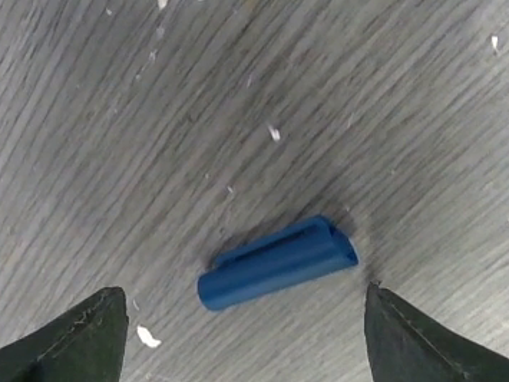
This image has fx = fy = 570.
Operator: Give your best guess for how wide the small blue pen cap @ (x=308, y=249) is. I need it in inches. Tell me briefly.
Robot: The small blue pen cap @ (x=308, y=249) measures 0.5 inches across.
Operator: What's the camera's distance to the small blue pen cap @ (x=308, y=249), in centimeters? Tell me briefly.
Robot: The distance from the camera to the small blue pen cap @ (x=308, y=249) is 13.9 centimeters.
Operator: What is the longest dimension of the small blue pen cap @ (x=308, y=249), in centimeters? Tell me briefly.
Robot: Lengthwise, the small blue pen cap @ (x=308, y=249) comes in at around 4.1 centimeters.
